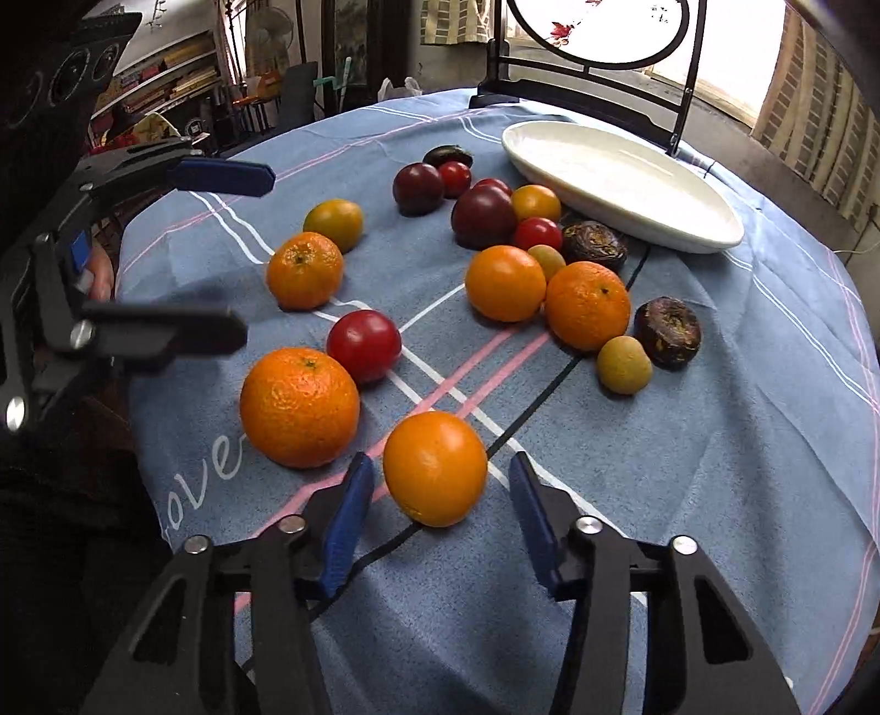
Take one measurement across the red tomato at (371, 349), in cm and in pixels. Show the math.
True span ≈ 2.9 cm
Opposite edges: (341, 317), (389, 369)
Apparent span = √((389 - 341)² + (369 - 317)²) = 71 px
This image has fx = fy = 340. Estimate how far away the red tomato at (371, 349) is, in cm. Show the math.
Distance from the camera = focal length × true span / apparent span = 340 × 2.9 / 71 = 13.9 cm
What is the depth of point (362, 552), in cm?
10.2
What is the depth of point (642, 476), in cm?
12.0
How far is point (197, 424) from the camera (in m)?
0.120
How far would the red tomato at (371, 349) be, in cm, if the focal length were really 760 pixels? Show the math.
Distance from the camera = focal length × true span / apparent span = 760 × 2.9 / 71 = 31.0 cm
